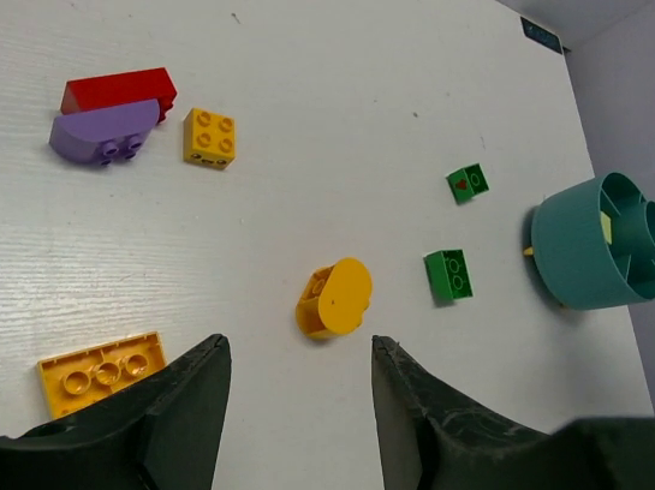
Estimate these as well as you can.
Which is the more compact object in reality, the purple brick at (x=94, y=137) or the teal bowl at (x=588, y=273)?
the purple brick
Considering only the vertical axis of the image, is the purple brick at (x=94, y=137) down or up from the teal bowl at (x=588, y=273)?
up
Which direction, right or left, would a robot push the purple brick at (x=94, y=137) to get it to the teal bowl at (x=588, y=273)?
right
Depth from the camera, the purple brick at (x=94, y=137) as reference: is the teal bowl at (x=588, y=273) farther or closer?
farther
